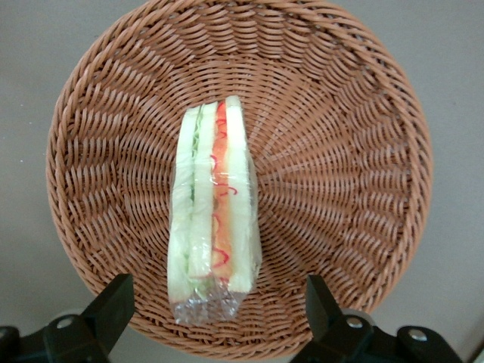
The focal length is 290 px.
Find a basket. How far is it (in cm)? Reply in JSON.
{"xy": [340, 151], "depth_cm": 25.2}
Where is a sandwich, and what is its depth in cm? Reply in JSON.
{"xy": [212, 219], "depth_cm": 17.4}
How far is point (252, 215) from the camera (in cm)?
18.6
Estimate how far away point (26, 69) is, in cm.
26.7
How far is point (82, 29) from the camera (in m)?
0.26
